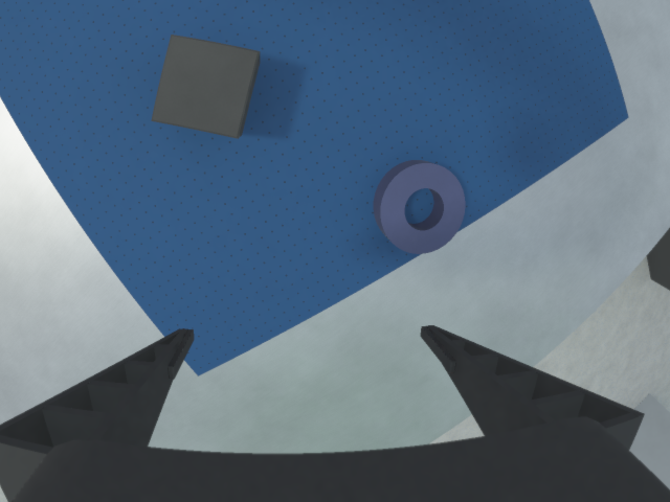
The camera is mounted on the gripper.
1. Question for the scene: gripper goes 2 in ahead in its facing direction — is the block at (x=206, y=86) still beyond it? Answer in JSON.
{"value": true}
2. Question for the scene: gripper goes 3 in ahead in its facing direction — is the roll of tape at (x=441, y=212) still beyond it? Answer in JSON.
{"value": true}
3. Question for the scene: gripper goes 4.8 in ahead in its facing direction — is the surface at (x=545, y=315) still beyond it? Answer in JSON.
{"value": true}
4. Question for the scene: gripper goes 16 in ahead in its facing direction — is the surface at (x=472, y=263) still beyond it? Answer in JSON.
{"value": false}
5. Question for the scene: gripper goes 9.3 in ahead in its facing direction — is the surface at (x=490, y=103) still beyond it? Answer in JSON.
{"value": false}
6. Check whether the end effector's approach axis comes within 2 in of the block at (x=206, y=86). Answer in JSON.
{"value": false}
